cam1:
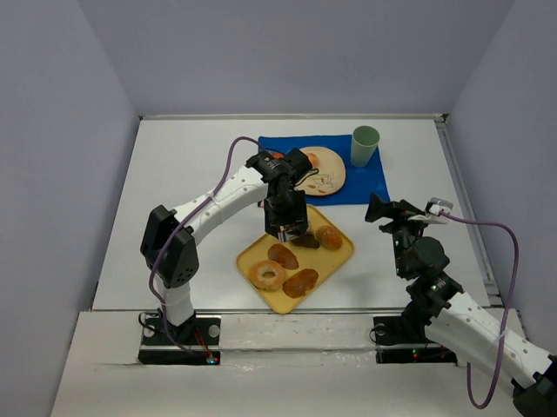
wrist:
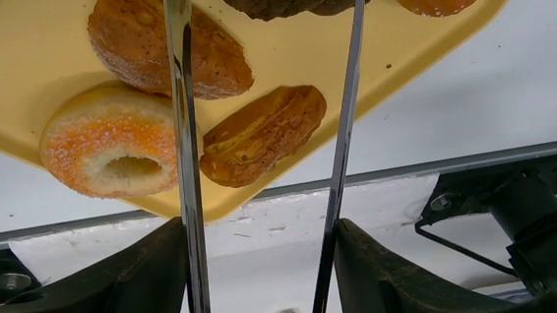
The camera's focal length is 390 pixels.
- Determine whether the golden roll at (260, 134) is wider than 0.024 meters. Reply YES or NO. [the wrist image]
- YES
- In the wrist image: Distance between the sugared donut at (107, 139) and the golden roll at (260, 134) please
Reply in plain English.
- In the real scene, the sugared donut at (107, 139) and the golden roll at (260, 134) are separated by 0.098 meters, point to point.
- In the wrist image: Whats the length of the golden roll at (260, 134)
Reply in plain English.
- Measured along its longest side, the golden roll at (260, 134) is about 0.102 meters.
